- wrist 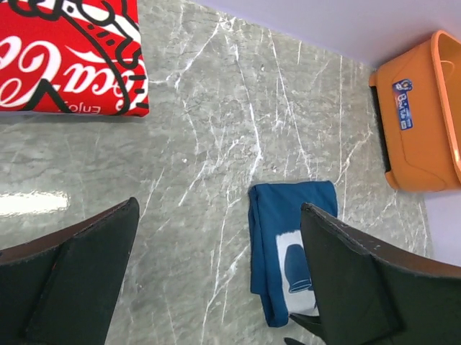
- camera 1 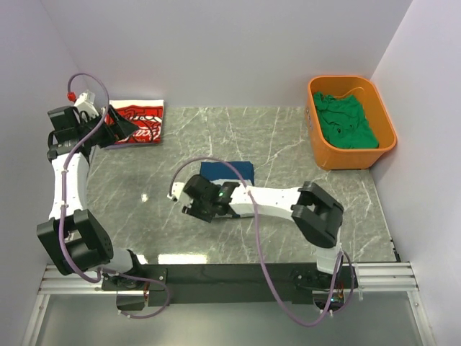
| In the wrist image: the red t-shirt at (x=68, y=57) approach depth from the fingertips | 20.2 cm |
